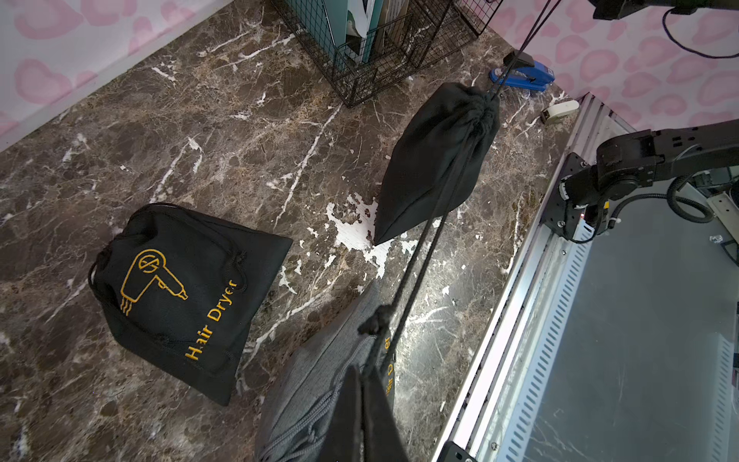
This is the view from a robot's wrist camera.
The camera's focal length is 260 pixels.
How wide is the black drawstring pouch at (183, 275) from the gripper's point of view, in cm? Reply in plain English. The width across the black drawstring pouch at (183, 275) works out to 18.2 cm.
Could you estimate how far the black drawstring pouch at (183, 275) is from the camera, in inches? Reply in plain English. The distance between the lens and the black drawstring pouch at (183, 275) is 11.2 in.
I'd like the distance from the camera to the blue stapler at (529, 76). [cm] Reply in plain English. The range from the camera to the blue stapler at (529, 76) is 59.1 cm.
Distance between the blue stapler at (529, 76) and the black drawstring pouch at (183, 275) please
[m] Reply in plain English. Measured in 3D, the distance from the blue stapler at (529, 76) to the black drawstring pouch at (183, 275) is 0.759 m.
